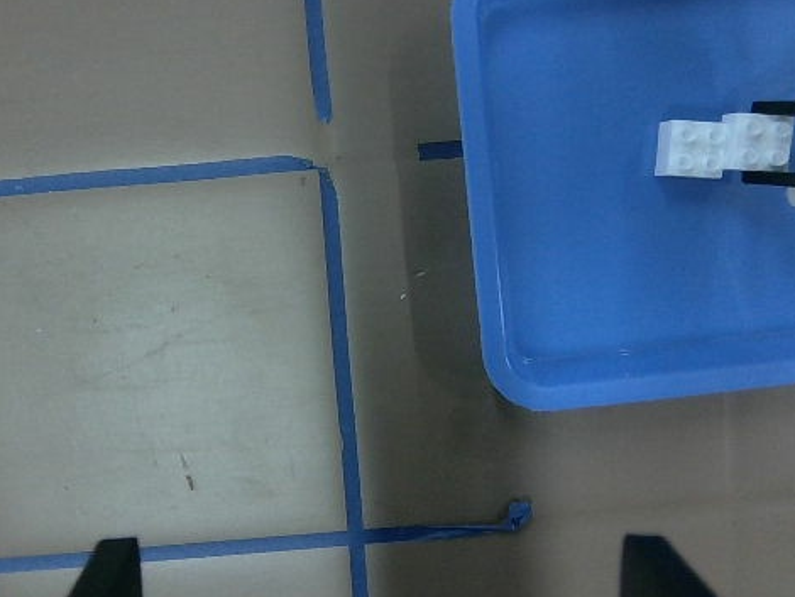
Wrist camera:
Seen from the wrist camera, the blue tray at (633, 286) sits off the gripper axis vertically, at 0.7 cm up.
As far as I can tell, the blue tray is 48.3 cm from the camera.
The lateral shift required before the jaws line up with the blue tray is 17.5 cm to the right.
